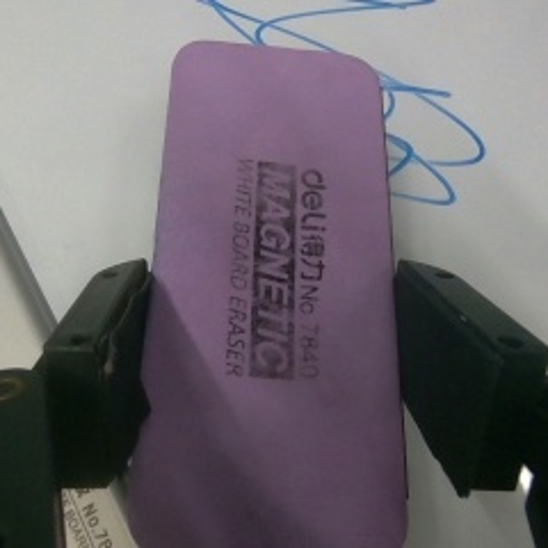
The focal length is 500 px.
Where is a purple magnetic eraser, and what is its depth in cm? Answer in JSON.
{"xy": [266, 464], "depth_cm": 8.3}
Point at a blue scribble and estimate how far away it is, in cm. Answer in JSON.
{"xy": [250, 26], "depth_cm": 16.2}
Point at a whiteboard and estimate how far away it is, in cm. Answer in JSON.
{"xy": [546, 113], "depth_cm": 14.6}
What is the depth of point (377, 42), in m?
0.157
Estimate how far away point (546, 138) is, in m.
0.143
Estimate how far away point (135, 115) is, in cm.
15.4
